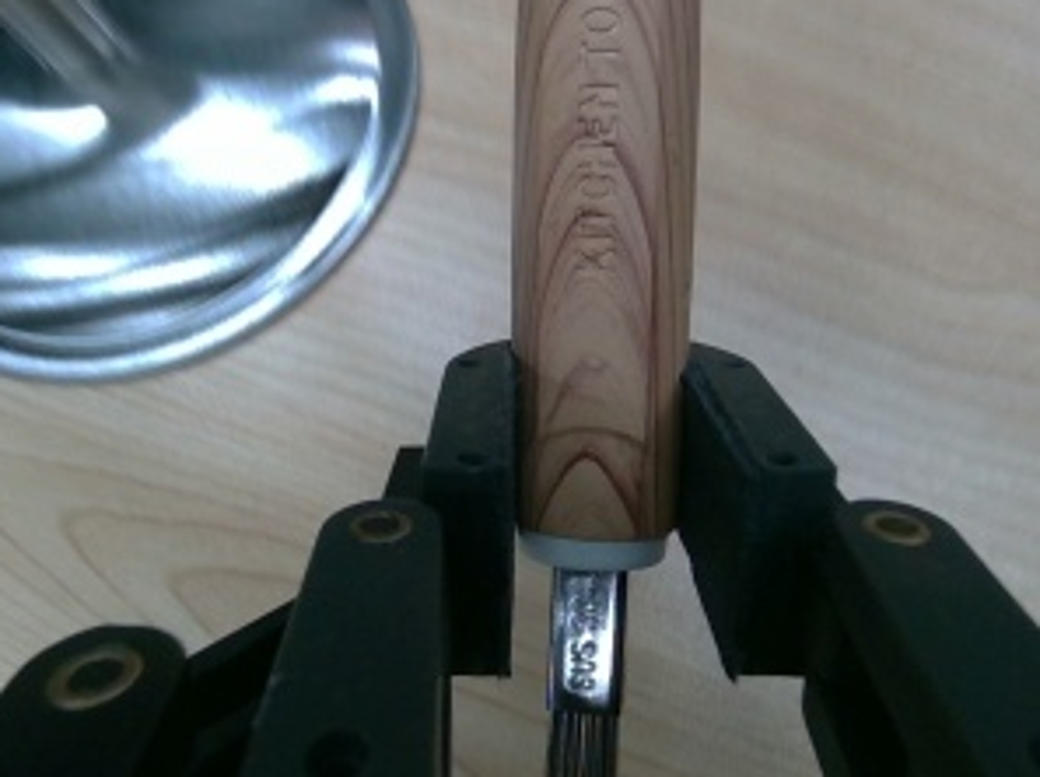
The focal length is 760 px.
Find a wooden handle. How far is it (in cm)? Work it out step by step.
Position in the image: (607, 22)
Endpoints: (516, 236), (691, 240)
Span in the image = sqrt((691 - 516)**2 + (240 - 236)**2) = 175 px
Physical span ~ 2.2 cm
Distance from the camera = focal length * physical span / span in the image = 760 * 2.2 / 175 = 9.6 cm
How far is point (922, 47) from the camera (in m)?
0.185
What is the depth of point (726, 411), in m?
0.085
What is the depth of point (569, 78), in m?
0.091
